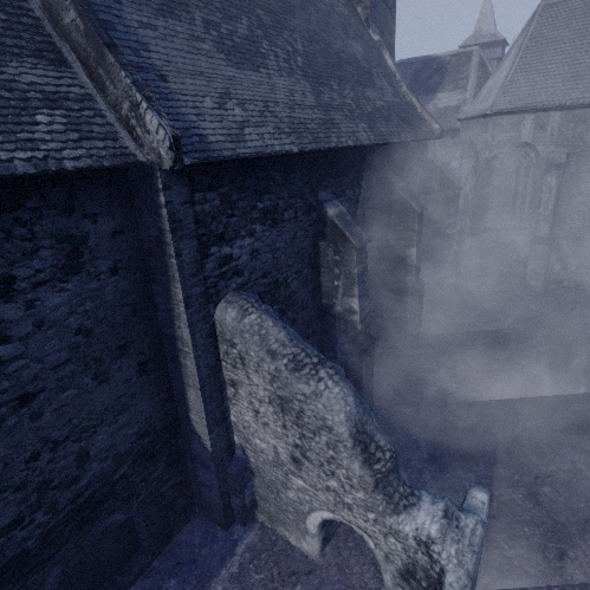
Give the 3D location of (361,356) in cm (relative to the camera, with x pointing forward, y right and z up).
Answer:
(945, 165, -150)

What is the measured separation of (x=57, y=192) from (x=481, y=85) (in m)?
25.2

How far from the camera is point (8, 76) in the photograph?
430cm

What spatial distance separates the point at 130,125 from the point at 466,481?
30.2 feet

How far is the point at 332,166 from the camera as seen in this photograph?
897 cm

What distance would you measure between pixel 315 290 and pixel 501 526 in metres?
5.95

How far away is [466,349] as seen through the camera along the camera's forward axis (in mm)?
13028

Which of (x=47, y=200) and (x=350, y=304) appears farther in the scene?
(x=350, y=304)

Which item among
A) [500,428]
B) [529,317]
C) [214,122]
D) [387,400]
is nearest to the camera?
[214,122]

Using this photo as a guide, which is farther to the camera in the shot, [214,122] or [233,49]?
[233,49]

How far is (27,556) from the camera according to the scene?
17.0 feet

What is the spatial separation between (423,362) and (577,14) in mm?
16339

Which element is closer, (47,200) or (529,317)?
(47,200)

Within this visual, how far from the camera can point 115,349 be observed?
5.74 m

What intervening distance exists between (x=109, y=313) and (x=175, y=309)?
3.04ft

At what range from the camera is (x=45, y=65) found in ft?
15.4

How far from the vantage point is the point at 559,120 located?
49.6ft

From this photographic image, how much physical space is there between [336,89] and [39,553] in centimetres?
1122

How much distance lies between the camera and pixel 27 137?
4.05 meters

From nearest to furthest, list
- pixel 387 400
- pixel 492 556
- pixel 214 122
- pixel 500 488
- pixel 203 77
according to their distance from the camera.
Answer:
pixel 214 122 < pixel 203 77 < pixel 492 556 < pixel 500 488 < pixel 387 400

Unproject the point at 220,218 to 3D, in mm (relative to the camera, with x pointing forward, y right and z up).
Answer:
(6155, -1216, 1271)

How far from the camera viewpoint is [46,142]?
4.16 meters

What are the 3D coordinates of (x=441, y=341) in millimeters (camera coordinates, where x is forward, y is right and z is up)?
(13659, 5290, -1629)
